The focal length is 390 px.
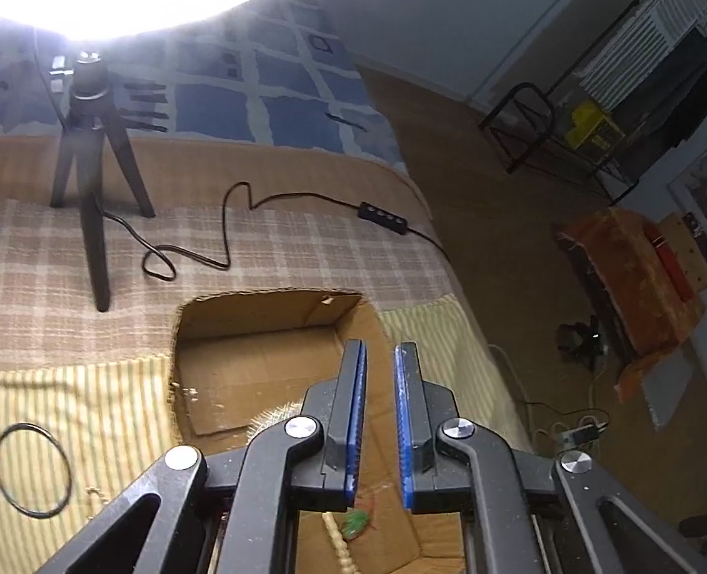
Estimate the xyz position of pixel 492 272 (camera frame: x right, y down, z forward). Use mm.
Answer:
(444, -42, 1183)

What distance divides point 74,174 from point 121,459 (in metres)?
0.282

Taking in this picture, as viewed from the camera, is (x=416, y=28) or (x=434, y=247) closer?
(x=434, y=247)

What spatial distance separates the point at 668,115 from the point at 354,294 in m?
2.150

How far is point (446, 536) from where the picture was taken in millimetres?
267

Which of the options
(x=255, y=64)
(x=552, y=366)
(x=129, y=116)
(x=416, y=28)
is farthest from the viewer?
(x=416, y=28)

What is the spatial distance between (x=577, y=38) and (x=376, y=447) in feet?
7.610

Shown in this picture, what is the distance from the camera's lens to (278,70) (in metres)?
0.619

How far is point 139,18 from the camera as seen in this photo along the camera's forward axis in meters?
0.143

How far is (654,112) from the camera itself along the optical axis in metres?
1.448

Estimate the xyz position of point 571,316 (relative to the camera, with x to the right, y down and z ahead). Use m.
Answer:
(0.810, 0.124, 1.284)

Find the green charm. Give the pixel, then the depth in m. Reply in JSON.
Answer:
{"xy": [357, 523], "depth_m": 0.274}

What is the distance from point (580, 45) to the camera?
1610 mm

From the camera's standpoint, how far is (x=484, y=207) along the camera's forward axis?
1.386m

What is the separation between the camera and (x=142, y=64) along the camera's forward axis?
0.461m

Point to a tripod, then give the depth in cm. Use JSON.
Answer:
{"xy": [94, 173], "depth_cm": 21.5}

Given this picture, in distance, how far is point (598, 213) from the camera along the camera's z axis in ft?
4.473

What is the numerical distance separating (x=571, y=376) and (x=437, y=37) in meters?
1.568

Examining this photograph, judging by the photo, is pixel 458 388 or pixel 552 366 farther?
pixel 552 366
